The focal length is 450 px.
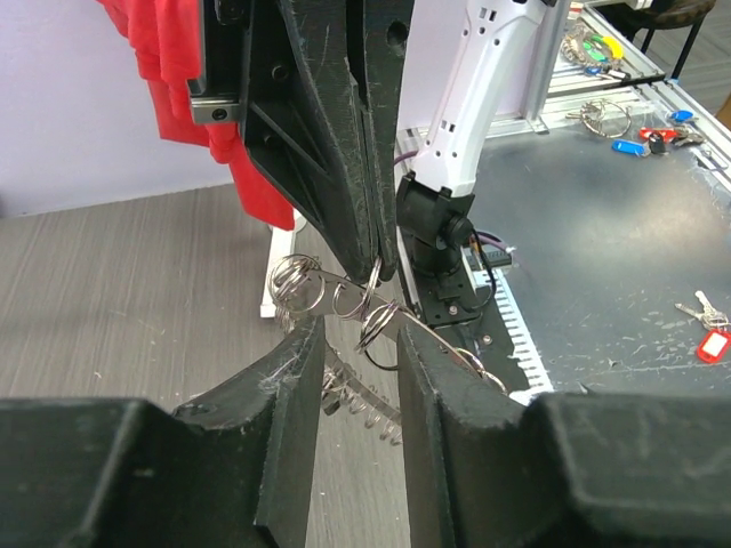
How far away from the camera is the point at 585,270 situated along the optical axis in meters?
0.589

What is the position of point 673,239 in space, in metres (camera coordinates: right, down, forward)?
(0.424, -0.051, 0.610)

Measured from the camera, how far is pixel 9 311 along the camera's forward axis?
0.622 m

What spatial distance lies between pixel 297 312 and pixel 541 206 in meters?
0.585

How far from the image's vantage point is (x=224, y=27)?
15.8 cm

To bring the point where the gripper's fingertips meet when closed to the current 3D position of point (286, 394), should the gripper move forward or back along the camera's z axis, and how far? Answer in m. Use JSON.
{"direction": "back", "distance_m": 0.066}

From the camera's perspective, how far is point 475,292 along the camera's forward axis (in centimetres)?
57.8

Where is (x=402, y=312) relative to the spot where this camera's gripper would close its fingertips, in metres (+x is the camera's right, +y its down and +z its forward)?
(0.015, -0.005, 0.002)

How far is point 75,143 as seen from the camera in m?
0.723

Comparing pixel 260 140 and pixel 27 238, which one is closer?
pixel 260 140

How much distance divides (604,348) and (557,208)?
23.4 centimetres

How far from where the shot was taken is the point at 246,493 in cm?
6.1

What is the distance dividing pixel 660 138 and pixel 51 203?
1.065m

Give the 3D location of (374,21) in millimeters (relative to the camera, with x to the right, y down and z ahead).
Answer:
(3, -78, 137)

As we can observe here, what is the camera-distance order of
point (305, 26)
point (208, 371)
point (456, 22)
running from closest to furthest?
1. point (305, 26)
2. point (208, 371)
3. point (456, 22)

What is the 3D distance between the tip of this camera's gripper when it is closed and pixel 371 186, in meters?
0.047

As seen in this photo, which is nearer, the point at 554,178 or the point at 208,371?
the point at 208,371

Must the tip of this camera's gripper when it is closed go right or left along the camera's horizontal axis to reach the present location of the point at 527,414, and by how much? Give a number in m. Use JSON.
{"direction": "right", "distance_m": 0.017}

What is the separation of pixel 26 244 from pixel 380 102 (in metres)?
0.777

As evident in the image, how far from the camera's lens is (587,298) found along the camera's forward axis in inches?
22.12

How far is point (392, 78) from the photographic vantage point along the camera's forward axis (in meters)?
0.145

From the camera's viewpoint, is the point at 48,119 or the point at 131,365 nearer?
the point at 131,365

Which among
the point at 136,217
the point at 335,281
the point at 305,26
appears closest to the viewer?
the point at 305,26

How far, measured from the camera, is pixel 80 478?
0.031m

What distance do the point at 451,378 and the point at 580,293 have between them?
0.539 m

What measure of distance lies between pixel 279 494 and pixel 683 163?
2.761ft

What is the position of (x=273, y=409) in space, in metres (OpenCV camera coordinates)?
(-0.016, 0.023, 0.076)
